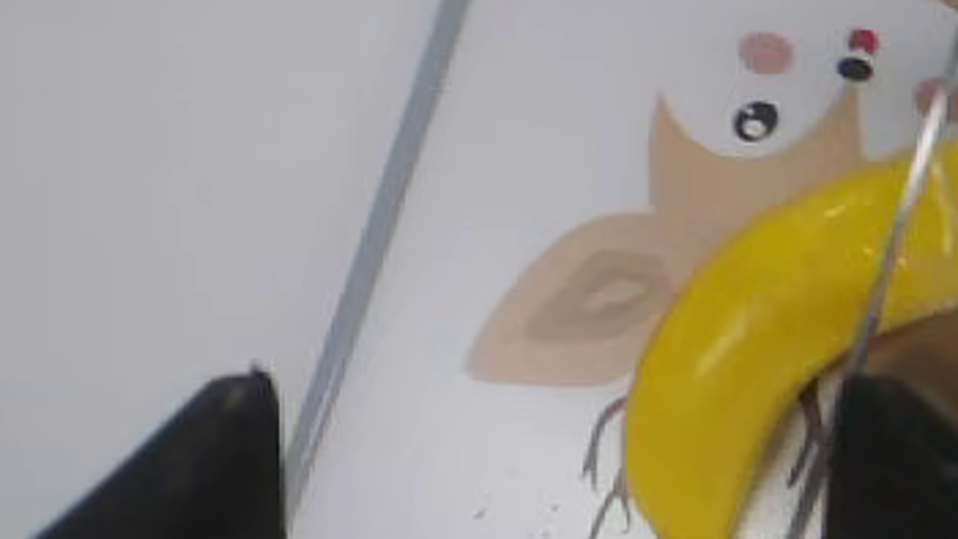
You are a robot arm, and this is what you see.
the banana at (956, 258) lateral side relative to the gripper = right
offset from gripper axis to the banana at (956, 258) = right by 88 mm, then down by 54 mm
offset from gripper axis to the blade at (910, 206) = right by 79 mm, then down by 44 mm
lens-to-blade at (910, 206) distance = 286 mm
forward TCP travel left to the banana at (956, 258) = 155 mm
